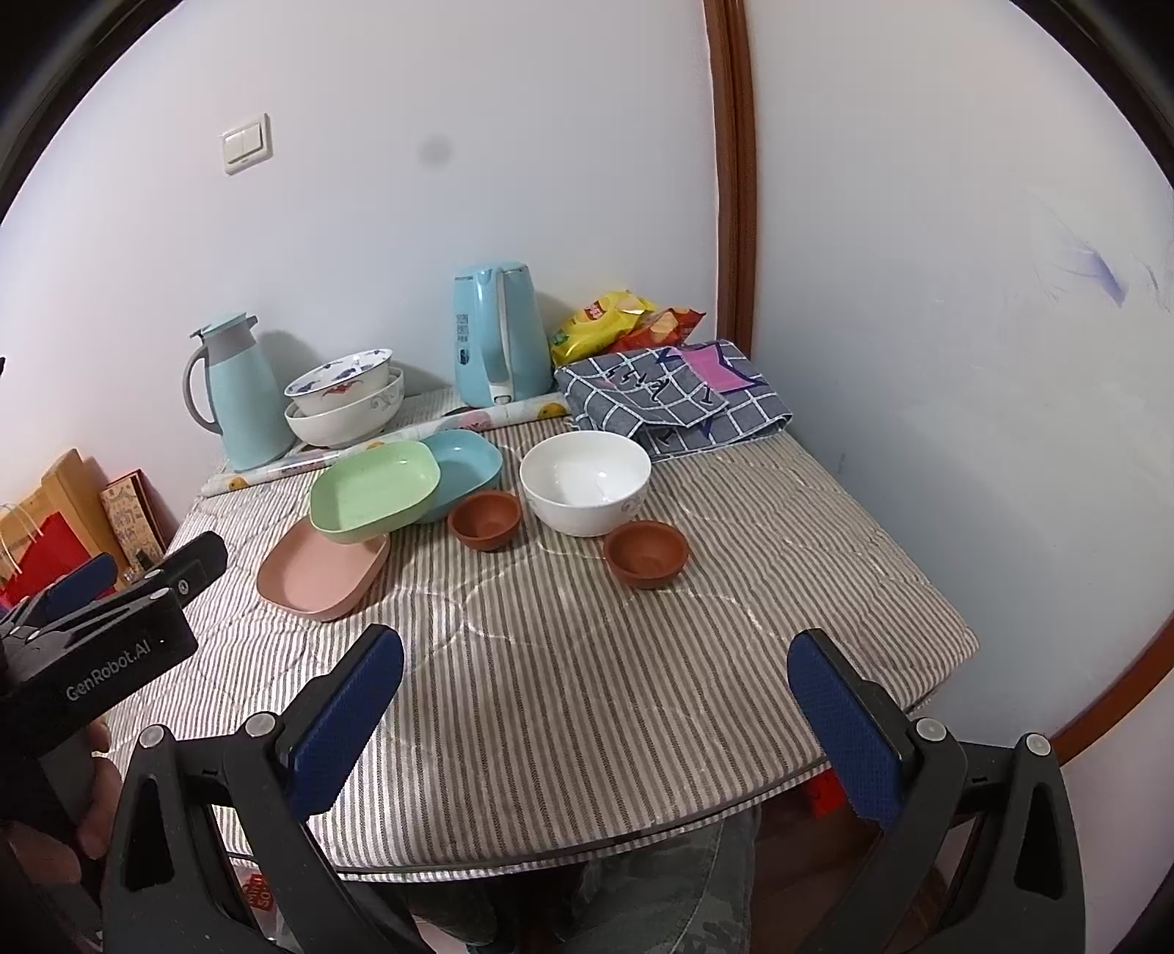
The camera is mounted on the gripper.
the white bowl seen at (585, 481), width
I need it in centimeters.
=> The real-world width of the white bowl seen at (585, 481) is close to 11.7 centimeters.
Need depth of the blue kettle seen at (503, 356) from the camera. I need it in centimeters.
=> The distance between the lens and the blue kettle seen at (503, 356) is 54.4 centimeters.
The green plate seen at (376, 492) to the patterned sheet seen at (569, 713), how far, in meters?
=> In the real scene, the green plate seen at (376, 492) and the patterned sheet seen at (569, 713) are separated by 0.313 meters, point to point.
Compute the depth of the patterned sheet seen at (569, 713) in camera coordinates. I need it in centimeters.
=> The distance from the camera to the patterned sheet seen at (569, 713) is 29.1 centimeters.
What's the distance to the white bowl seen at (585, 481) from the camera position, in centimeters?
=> Measured from the camera, the white bowl seen at (585, 481) is 46.2 centimeters away.
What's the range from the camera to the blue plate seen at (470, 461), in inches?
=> The blue plate seen at (470, 461) lies at roughly 20.7 inches from the camera.
